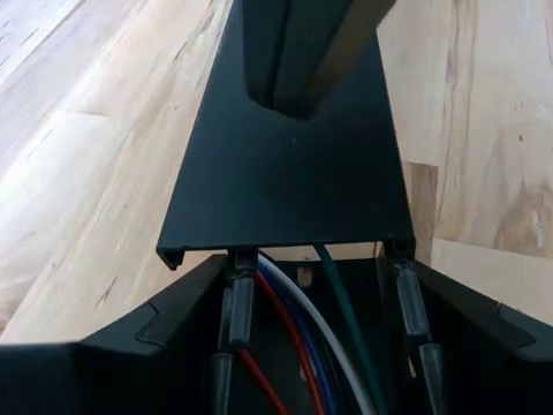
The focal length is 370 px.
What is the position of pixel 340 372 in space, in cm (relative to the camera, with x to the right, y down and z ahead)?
(1.7, 4.4, 9.9)

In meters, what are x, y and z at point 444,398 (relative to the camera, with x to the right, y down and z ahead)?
(0.034, 0.039, 0.075)

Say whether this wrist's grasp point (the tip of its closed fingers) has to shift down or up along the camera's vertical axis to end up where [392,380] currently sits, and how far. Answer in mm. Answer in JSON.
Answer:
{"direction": "down", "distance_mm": 25}

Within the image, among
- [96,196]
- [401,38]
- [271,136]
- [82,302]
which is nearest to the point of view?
[271,136]

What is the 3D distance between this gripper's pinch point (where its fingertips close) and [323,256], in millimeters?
7

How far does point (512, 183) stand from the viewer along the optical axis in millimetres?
130

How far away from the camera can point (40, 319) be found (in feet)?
0.40

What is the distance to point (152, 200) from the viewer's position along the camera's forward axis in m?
0.14

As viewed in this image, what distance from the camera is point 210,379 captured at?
2.97 inches

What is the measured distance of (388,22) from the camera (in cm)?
18.5

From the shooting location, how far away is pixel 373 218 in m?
0.09

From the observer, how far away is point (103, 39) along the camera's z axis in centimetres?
19.9

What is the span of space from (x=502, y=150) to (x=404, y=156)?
0.04m

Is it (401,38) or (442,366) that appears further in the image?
(401,38)

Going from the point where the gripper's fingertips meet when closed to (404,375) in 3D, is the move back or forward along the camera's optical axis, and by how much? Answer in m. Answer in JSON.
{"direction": "back", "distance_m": 0.023}

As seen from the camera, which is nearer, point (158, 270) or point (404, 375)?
point (404, 375)

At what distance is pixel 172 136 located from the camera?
158 mm

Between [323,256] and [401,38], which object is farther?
[401,38]

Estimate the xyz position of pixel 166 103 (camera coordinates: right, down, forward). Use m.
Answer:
(-0.049, -0.047, 0.169)

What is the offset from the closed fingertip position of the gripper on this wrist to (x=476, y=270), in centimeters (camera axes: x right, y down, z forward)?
(5.1, -0.1, 0.6)

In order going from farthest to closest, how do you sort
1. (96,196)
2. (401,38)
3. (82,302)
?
1. (401,38)
2. (96,196)
3. (82,302)

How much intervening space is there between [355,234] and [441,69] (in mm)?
119

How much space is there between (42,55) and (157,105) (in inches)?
3.24

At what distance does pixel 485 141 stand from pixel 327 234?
0.10 metres

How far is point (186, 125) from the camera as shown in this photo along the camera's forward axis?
160 millimetres

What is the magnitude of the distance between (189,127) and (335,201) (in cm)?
9.4

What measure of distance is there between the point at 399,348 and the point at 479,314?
0.03m
